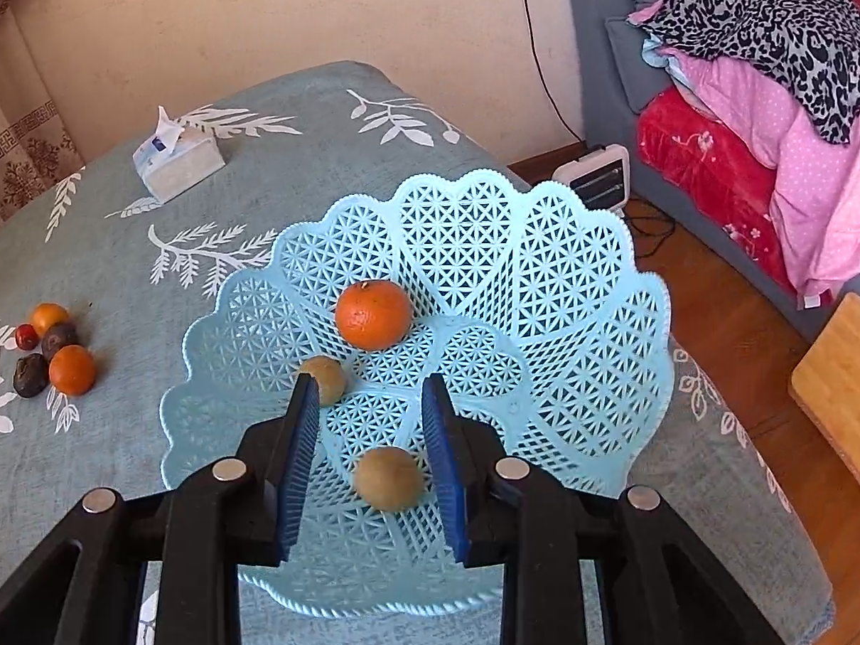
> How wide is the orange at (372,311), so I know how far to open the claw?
3.9 centimetres.
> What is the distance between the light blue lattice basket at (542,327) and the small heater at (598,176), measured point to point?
125.9 centimetres.
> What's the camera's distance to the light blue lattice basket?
19.8 centimetres.
